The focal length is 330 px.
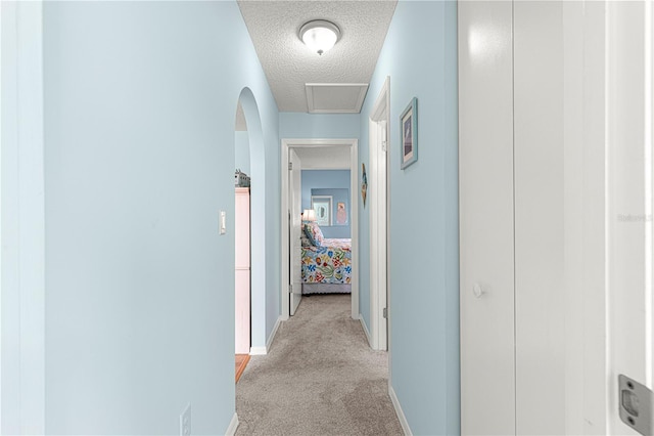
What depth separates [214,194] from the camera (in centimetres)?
154

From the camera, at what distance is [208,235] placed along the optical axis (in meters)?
1.46

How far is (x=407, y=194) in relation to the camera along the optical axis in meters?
1.74

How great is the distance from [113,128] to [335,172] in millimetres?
7681

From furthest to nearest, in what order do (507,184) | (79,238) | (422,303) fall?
(422,303), (507,184), (79,238)

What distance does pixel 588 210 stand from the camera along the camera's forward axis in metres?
0.49

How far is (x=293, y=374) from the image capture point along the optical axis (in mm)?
2420

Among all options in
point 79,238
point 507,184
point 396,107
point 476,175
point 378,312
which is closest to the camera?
point 79,238

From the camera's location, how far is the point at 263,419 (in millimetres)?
1886

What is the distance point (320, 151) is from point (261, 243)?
3595 mm

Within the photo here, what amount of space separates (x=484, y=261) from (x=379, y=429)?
1.25 meters

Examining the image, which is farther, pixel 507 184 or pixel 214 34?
pixel 214 34

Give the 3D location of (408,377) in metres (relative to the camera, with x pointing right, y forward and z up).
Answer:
(0.42, 1.71, -0.82)

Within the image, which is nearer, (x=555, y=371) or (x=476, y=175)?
(x=555, y=371)

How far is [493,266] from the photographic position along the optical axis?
1003 millimetres

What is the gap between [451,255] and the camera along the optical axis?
48.3 inches

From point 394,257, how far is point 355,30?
1.49 metres

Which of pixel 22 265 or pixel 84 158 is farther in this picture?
pixel 84 158

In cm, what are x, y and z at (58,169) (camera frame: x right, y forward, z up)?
(-52, 65, 9)

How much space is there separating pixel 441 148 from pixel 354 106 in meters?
2.47

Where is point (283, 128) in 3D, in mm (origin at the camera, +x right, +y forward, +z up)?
(-492, 3748, 1013)

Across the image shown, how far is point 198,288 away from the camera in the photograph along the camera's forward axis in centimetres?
135

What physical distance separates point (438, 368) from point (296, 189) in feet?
11.5
